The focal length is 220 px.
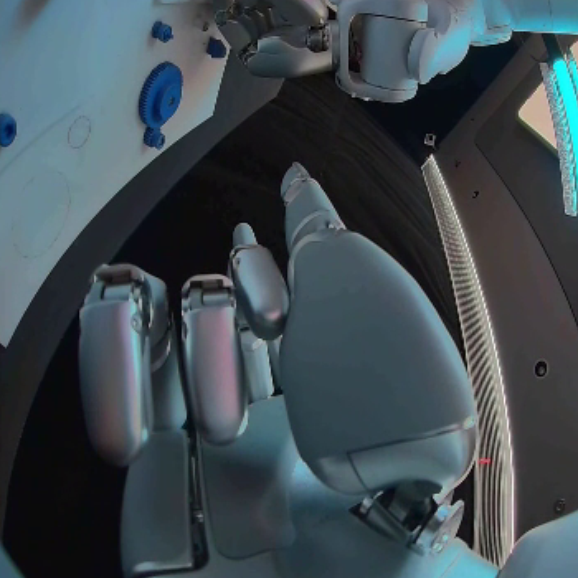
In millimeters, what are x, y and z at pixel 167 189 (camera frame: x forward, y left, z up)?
(333, 210, 131)

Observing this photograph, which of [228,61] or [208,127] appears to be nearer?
[228,61]

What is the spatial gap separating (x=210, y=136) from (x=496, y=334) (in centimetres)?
167.2

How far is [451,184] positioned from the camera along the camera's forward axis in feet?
6.162

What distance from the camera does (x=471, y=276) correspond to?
1.344 m

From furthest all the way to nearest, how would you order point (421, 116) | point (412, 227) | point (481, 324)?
point (421, 116) → point (412, 227) → point (481, 324)

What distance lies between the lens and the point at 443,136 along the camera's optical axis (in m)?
2.204

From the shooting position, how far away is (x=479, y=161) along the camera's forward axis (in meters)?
1.550

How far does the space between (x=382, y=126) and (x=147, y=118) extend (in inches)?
116.52

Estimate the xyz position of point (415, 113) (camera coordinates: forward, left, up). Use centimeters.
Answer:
(216.3, -160.1, 179.1)

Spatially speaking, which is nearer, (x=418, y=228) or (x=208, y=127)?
(x=208, y=127)

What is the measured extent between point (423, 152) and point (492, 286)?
1.957 m

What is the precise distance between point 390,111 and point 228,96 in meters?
2.775

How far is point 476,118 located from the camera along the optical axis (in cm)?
172.8

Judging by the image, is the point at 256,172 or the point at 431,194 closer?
the point at 256,172

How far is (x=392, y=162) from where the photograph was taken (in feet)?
6.221

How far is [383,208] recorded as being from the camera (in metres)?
1.368

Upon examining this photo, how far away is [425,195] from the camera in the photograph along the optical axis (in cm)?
208.2

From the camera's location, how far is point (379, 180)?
152.2 centimetres

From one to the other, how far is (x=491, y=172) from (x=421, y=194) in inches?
30.66

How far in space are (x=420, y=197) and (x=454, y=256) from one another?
0.668m

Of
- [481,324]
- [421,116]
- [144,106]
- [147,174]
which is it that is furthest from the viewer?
[421,116]

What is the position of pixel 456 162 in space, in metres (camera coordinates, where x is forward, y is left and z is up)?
(1.880, -1.897, 1.124)
